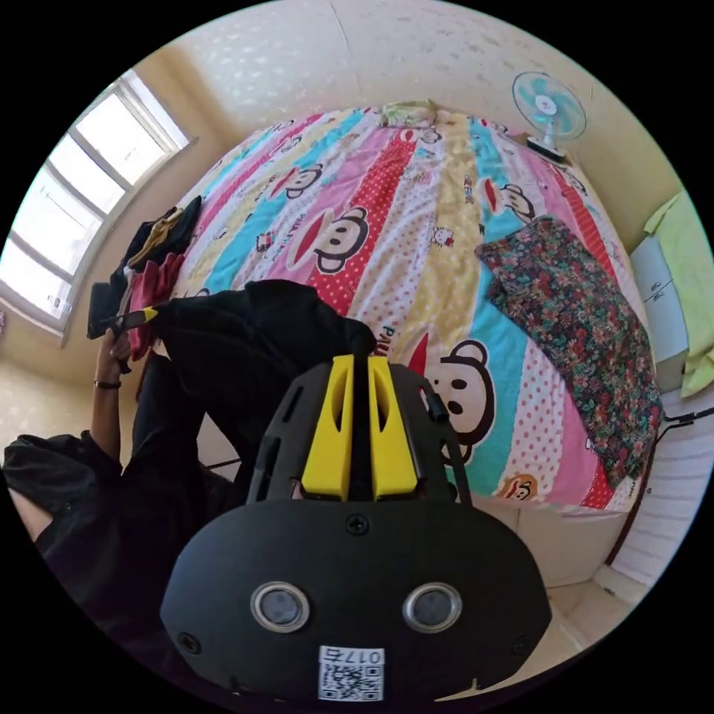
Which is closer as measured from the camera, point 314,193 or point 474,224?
point 474,224

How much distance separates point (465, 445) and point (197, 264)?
2.853 feet

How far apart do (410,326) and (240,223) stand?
64.7 centimetres

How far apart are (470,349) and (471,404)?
9.3cm

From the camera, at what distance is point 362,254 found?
40.3 cm

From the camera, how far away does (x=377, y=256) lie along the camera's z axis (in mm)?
393

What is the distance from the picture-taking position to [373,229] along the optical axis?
415 millimetres

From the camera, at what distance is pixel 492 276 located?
1.106 feet

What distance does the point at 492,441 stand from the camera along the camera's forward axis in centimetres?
27.6

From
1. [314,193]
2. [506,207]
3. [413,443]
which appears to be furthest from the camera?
[314,193]

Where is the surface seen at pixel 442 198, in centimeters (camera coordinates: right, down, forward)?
(21.2, -41.6, 39.9)

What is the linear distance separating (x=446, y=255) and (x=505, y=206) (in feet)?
0.906

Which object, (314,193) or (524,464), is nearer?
(524,464)

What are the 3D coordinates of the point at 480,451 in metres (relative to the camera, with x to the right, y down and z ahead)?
(0.192, 0.134, 0.276)

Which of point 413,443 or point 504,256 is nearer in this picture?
point 413,443

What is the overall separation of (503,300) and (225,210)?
95.6cm

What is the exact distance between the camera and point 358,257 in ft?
1.323

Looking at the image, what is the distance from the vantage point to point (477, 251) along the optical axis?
0.345 metres

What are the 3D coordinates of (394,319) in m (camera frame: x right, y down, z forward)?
(0.064, -0.079, 0.355)

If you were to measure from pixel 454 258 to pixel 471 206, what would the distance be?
198 millimetres

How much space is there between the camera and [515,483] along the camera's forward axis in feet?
0.816

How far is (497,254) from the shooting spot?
0.332 meters

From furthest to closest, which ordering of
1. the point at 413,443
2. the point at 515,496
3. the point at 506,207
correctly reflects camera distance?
the point at 506,207 → the point at 515,496 → the point at 413,443
